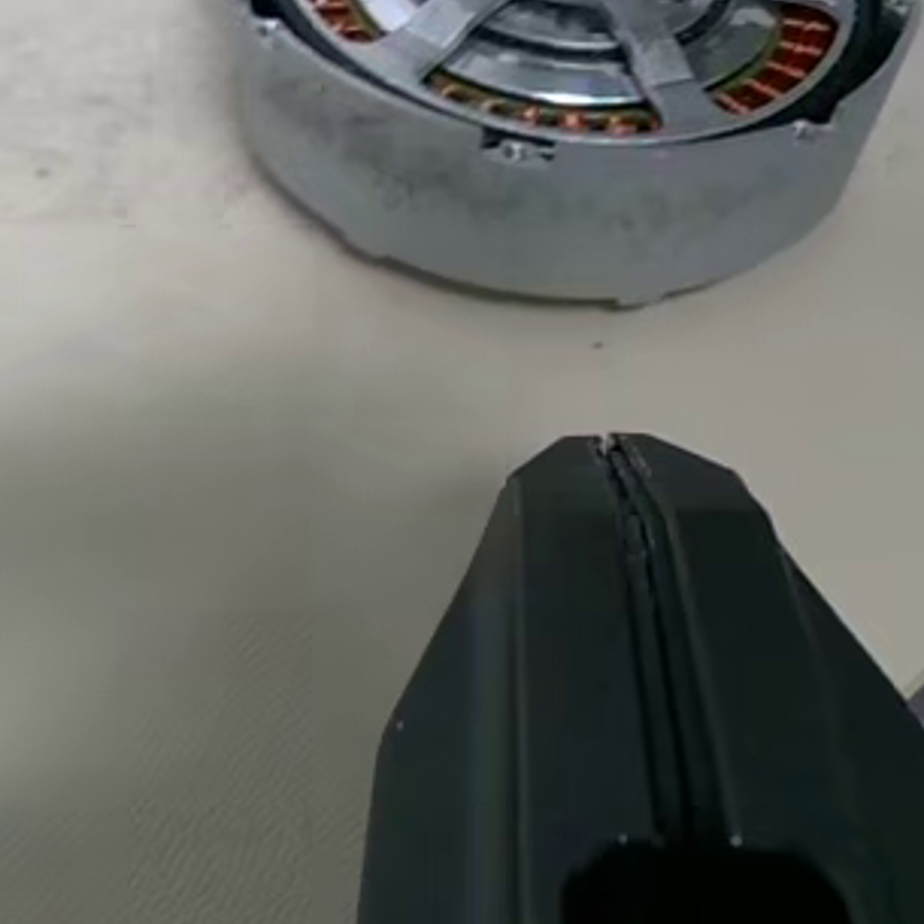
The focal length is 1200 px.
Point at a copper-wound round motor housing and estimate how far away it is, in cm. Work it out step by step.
Pixel: (577, 34)
Edges: (243, 31), (913, 31)
Size in the image = 913 - 243 = 670 px
Real size ≈ 8.9 cm
Distance from the camera = focal length × real size / size in the image = 1200 × 8.9 / 670 = 15.9 cm
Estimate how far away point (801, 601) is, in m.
0.07
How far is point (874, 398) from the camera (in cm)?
15.6
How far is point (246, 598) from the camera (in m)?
0.13
